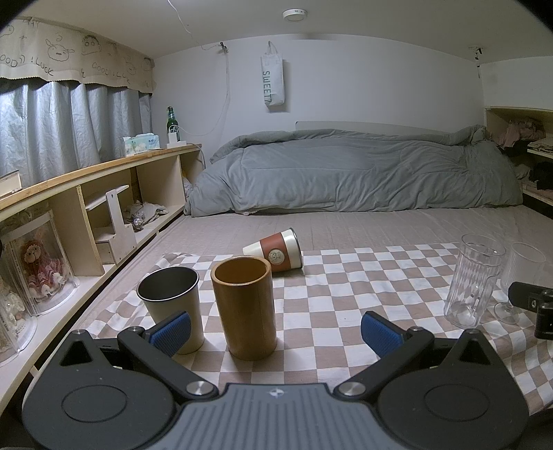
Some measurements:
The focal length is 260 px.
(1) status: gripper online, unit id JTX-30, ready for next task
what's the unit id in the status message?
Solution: the unit id is JTX-30.
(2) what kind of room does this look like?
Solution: a bedroom
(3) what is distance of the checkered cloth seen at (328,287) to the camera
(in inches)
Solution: It's 17.7 inches away.
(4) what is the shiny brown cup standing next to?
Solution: a black cup
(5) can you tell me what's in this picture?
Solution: a black gripper with blue pads is in front of several cups and clear glasses on a checkered cloth, with grey bedding and wooden shelves behind.
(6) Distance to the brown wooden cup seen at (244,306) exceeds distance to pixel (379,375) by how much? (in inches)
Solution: The brown wooden cup seen at (244,306) sits 8.2 inches further back.
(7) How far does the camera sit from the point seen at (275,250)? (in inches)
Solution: 18.8 inches from the camera.
